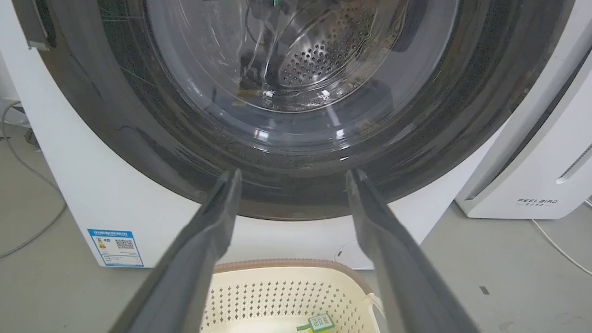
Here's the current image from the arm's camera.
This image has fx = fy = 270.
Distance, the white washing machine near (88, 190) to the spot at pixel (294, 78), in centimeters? 32.3 centimeters.
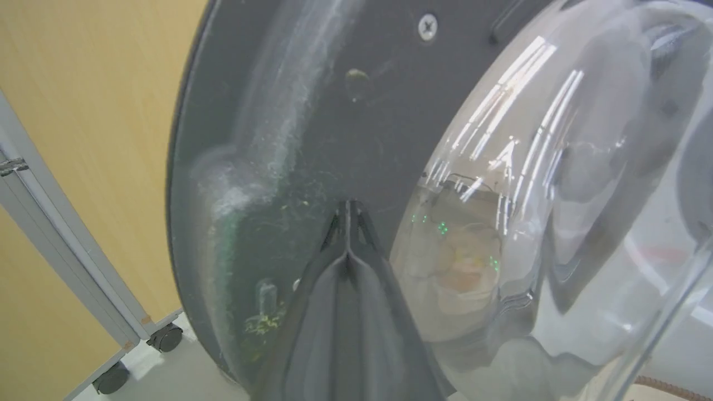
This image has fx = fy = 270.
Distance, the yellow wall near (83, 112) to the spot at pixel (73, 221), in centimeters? 17.2 centimeters.
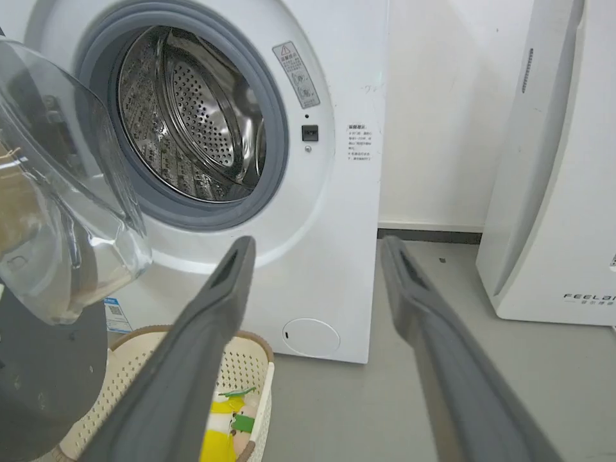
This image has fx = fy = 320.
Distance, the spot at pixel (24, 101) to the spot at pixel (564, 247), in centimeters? 80.6 centimeters.
